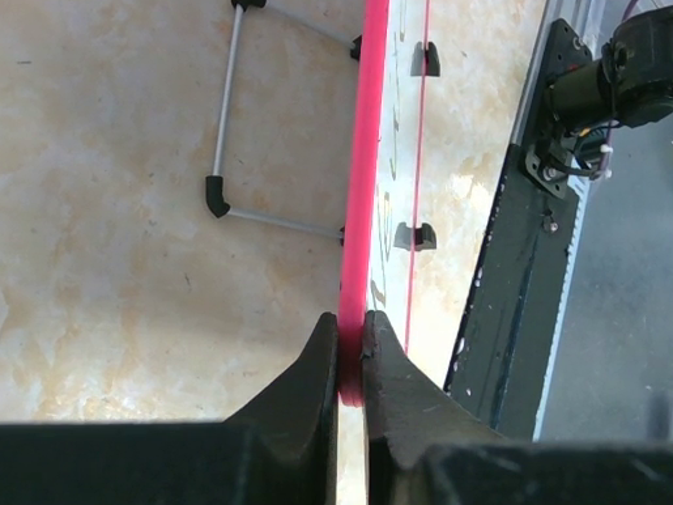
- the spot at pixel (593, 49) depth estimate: 658 millimetres
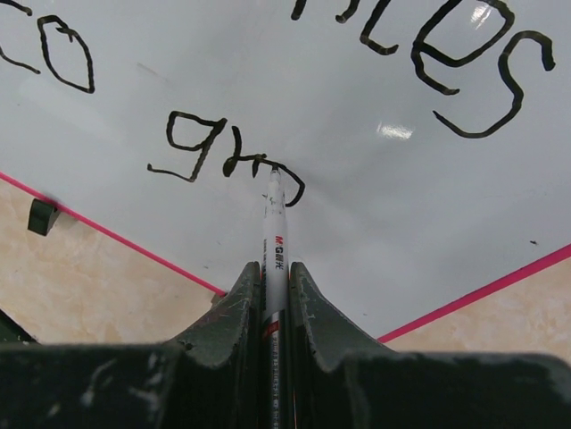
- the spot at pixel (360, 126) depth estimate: 155 millimetres
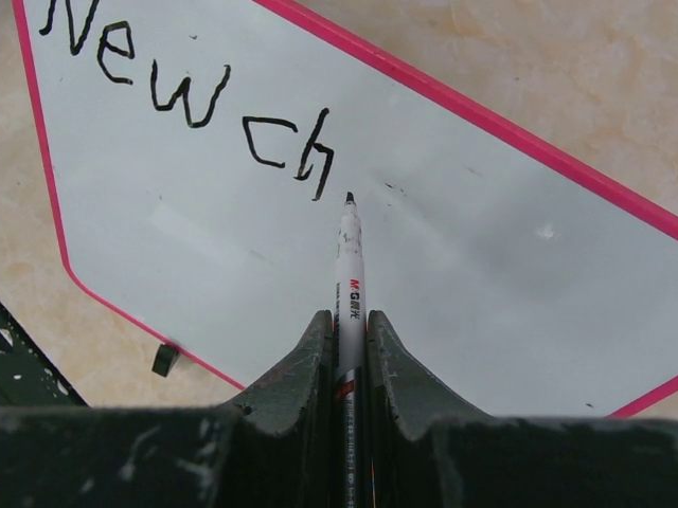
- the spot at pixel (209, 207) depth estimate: 251 millimetres
